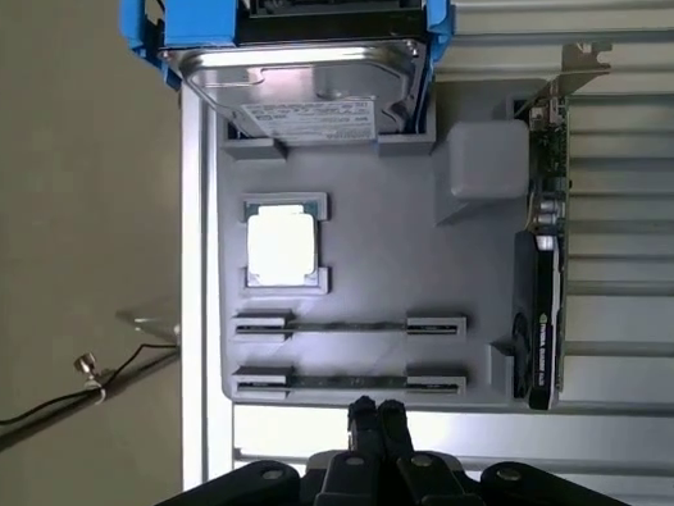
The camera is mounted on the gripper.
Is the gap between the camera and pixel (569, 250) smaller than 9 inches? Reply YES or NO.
NO
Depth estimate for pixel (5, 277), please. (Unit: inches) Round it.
50 inches
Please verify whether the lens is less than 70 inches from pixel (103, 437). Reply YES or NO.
YES
